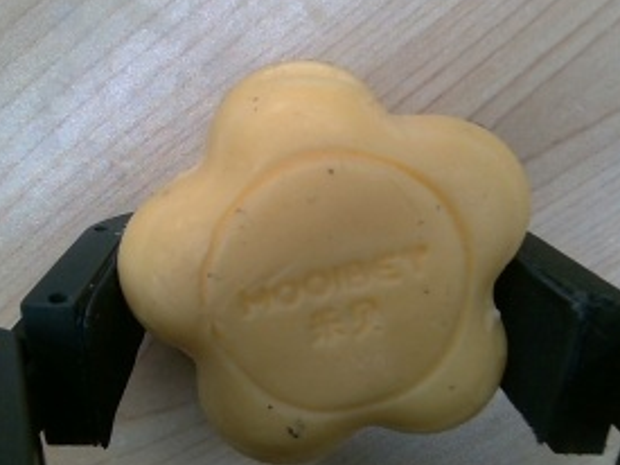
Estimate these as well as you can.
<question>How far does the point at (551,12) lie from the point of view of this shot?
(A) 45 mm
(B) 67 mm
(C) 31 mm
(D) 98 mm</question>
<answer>D</answer>
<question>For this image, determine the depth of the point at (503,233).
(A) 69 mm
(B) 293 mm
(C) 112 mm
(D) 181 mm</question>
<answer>A</answer>
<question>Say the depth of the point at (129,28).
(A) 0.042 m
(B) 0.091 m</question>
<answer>B</answer>
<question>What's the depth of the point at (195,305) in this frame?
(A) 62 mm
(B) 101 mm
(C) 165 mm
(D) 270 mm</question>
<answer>A</answer>
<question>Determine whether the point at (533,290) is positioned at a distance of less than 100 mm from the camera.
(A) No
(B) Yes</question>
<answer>B</answer>
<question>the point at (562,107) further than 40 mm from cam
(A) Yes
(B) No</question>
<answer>A</answer>
